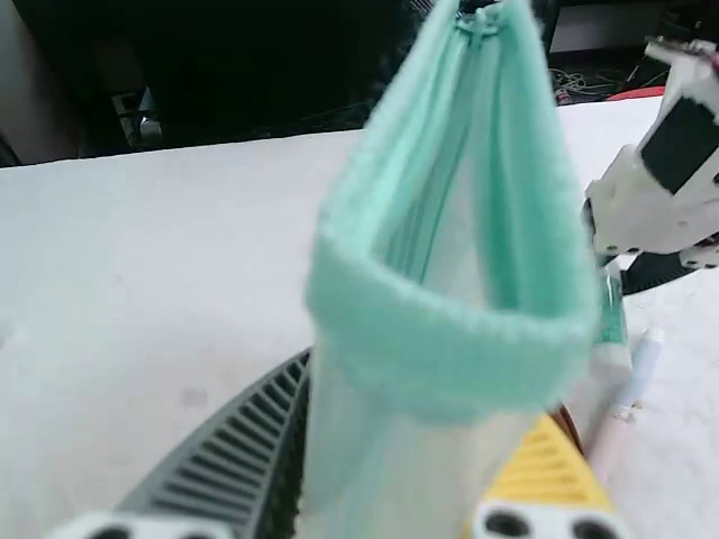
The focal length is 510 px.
**The point at x=69, y=237 or the point at x=16, y=316, which one's closer?**
The point at x=16, y=316.

**Check which of the point at x=171, y=290 and the point at x=172, y=180 is farther from the camera.**
The point at x=172, y=180.

**For this image, is the point at x=633, y=25 less than 1 meter away from the camera?**
No.

**Farther one, the point at x=91, y=423 or the point at x=43, y=91?**
The point at x=43, y=91.

